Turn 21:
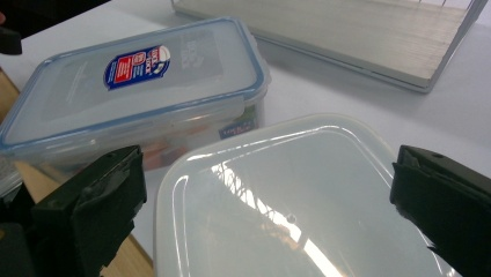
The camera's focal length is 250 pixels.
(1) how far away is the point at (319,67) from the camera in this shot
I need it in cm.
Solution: Roughly 28.2 cm from the viewpoint.
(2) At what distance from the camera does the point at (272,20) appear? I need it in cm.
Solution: 33.6 cm.
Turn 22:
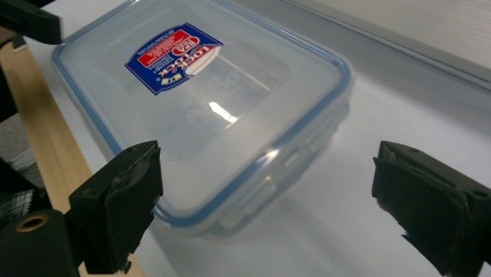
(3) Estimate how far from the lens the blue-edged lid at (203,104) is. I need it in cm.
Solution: 13.0 cm, roughly.
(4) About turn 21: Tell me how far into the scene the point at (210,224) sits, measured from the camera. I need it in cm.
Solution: Depth: 17.3 cm.
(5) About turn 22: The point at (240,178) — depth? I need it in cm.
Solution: The camera is 10.8 cm from the point at (240,178).
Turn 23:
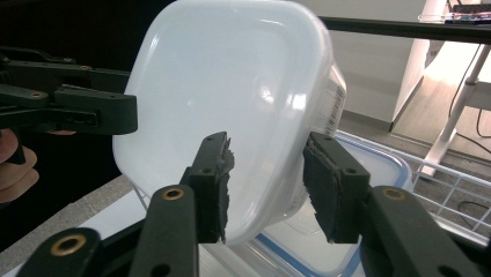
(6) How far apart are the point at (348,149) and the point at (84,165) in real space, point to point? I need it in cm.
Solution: They're about 136.7 cm apart.
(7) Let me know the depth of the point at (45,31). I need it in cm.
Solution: The depth is 89.5 cm.
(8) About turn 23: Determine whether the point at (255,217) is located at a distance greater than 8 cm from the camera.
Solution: yes
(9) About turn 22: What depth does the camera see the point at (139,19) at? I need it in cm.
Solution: Roughly 18.2 cm from the viewpoint.
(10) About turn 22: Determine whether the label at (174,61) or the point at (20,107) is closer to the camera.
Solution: The label at (174,61) sits closer.
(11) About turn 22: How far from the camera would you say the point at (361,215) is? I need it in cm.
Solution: Approximately 15.3 cm.
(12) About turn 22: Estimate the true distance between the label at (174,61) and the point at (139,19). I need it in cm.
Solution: About 6.3 cm, straight-line.
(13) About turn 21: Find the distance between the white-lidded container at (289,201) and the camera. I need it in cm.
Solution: Its depth is about 17.8 cm.
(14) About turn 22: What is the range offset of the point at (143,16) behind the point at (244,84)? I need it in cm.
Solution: That's about 5.1 cm.
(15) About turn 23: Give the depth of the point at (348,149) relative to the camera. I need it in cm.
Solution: Looks like 20.5 cm.
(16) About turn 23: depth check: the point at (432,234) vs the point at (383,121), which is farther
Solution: The farther one is the point at (383,121).
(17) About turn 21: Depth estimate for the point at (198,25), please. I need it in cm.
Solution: 23.4 cm.
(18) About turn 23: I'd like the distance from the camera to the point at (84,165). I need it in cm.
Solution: Close to 124.3 cm.
